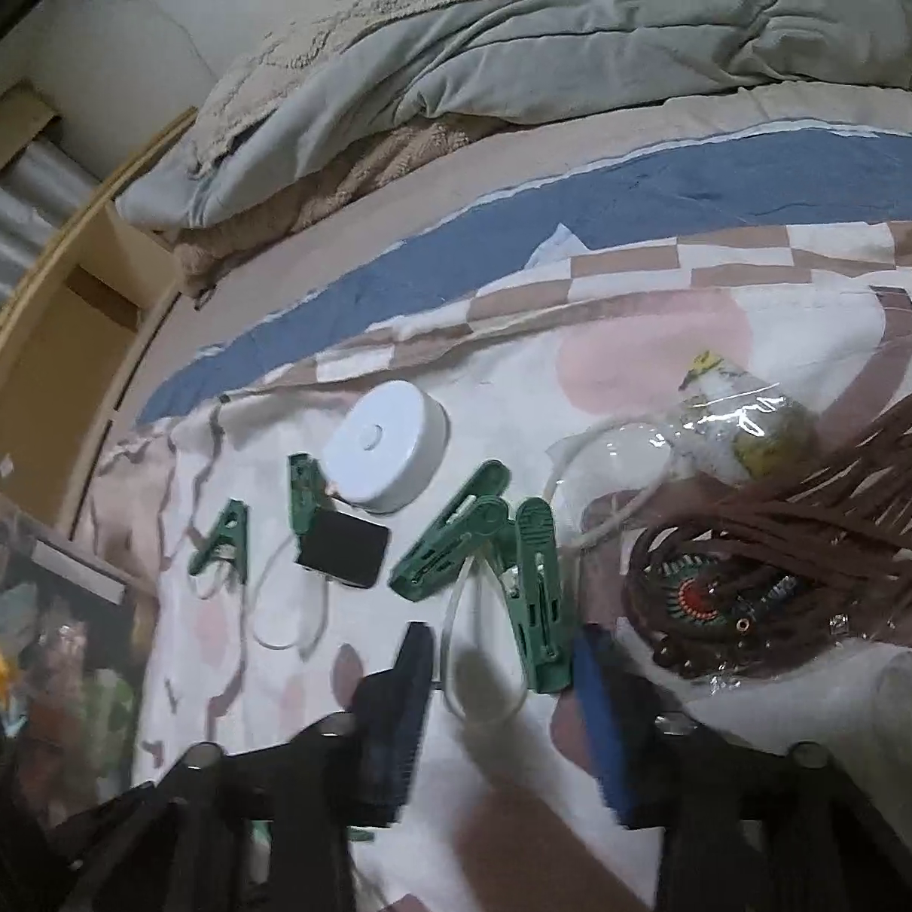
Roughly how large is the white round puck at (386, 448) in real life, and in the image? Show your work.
True span ≈ 4.9 cm
Opposite edges: (348, 504), (424, 394)
Span in pixels = √((424 - 348)² + (504 - 394)²) = 134 px
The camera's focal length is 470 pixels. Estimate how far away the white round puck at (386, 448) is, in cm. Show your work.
Depth = focal length × true span / span in pixels = 470 × 4.9 / 134 = 17.2 cm
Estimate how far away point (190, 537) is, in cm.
26.2
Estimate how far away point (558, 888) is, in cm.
9.5
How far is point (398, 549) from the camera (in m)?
0.162
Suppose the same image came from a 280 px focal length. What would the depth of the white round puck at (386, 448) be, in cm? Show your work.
Depth = focal length × true span / span in pixels = 280 × 4.9 / 134 = 10.2 cm
